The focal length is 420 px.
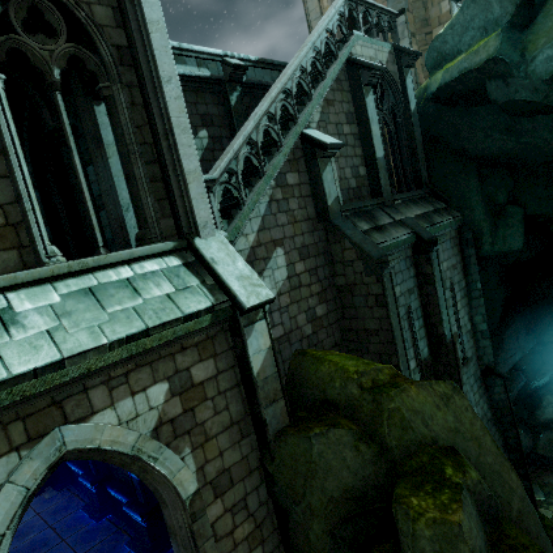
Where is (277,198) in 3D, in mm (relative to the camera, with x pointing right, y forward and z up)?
(-1, 10873, 1975)

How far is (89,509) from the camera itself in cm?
1238

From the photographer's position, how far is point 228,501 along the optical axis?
7.03m

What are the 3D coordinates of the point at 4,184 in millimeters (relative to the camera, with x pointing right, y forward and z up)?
(-3837, 5698, 1278)

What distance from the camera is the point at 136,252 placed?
6824 millimetres

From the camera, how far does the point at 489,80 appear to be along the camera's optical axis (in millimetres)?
12577

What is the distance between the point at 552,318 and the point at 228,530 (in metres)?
21.5

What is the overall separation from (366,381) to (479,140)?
35.2 feet

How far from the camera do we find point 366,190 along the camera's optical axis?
14082 mm

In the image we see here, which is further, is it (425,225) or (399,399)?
(425,225)

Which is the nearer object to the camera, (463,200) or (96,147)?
(96,147)

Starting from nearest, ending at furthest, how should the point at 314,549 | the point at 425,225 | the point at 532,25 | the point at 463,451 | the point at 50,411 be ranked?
the point at 50,411
the point at 314,549
the point at 463,451
the point at 532,25
the point at 425,225

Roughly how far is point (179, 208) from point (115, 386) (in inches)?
134

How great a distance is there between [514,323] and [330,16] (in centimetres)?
1671

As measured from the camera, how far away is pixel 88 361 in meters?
5.36

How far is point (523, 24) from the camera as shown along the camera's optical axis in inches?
454

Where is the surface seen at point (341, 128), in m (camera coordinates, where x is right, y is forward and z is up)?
(1.96, 13.35, 4.50)

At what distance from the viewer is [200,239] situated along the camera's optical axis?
765 cm

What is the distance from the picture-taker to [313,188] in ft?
38.9

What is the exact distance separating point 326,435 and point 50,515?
1114cm

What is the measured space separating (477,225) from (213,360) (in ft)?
43.0

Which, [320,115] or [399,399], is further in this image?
[320,115]

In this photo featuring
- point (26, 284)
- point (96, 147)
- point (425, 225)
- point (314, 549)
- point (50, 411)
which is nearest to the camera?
point (50, 411)
